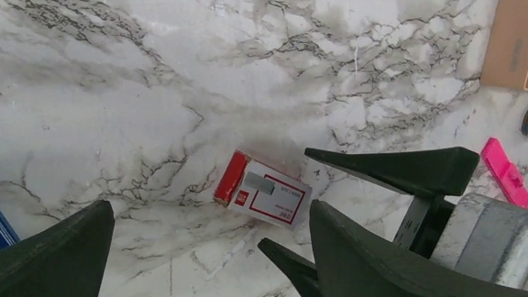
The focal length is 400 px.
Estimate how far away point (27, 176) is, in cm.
21.0
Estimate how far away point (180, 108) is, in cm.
24.5
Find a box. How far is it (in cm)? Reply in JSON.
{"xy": [256, 191], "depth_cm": 27.4}
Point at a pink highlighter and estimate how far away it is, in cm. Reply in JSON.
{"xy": [504, 170], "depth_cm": 47.8}
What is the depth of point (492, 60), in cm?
40.0
